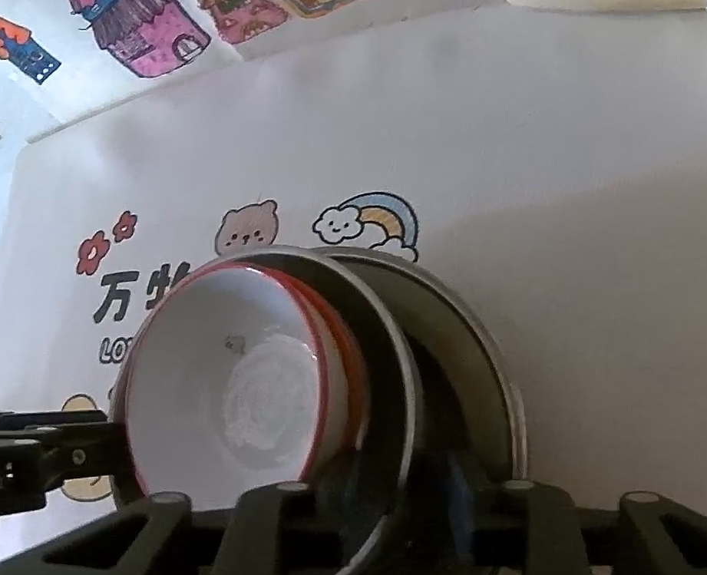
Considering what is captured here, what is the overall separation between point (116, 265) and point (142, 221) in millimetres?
32

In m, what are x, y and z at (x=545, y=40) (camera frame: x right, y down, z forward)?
(0.097, -0.131, 0.266)

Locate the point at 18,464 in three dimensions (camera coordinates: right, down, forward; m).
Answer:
(-0.093, 0.046, 0.131)

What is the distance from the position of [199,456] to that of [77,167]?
319mm

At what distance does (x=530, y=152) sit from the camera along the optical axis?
0.25 metres

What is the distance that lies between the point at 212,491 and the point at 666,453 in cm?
15.7

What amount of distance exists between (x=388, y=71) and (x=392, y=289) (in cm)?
16.6

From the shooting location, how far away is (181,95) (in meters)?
0.37

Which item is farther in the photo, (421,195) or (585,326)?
(421,195)

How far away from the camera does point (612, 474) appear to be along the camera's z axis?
18.3 cm

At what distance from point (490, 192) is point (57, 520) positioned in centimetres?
30.0

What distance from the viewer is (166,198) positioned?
0.34m

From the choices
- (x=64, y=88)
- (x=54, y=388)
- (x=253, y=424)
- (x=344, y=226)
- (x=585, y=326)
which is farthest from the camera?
(x=64, y=88)

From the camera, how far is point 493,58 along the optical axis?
274 mm

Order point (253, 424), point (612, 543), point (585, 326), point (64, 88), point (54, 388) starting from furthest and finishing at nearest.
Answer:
1. point (64, 88)
2. point (54, 388)
3. point (585, 326)
4. point (253, 424)
5. point (612, 543)

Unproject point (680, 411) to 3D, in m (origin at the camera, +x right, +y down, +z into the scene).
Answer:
(0.120, 0.045, 0.180)

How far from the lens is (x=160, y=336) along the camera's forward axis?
175mm

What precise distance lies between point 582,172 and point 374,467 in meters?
0.17

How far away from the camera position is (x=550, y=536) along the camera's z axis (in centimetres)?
7.3

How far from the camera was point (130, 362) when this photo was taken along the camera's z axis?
173mm

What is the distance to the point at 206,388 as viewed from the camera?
0.581ft

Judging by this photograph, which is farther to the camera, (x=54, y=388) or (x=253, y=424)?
(x=54, y=388)
